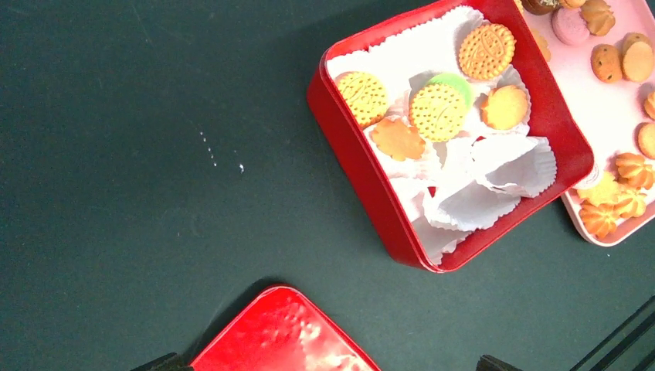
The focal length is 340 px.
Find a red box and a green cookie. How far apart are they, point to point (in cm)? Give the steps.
Red box: pixel (553, 125), depth ≈ 29.6 cm
Green cookie: pixel (449, 79), depth ≈ 29.3 cm
Gap in the image plane ≈ 10.2 cm
Depth gap = 29.6 − 29.3 = 0.3 cm
Distance = √(gap in the image plane² + depth gap²) = √(10.2² + 0.3²) = 10.2 cm
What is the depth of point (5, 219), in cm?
22.7
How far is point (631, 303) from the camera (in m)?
0.345
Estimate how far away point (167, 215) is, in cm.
25.0
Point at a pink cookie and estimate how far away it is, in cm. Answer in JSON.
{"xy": [569, 25], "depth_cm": 35.2}
